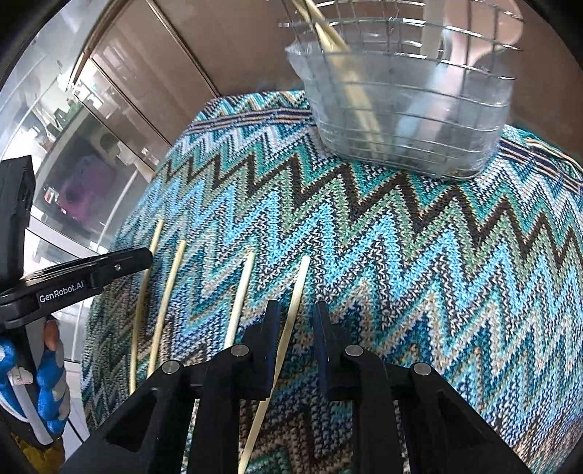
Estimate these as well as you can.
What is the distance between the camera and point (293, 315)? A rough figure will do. Depth: 16 centimeters.
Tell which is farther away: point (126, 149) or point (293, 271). It's point (126, 149).
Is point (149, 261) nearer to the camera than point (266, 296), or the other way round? I'd say point (266, 296).
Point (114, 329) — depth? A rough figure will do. The depth is 20 centimeters.
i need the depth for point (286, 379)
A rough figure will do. Its depth is about 14 centimeters.
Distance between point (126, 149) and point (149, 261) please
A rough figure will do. I'd say 61 centimeters.
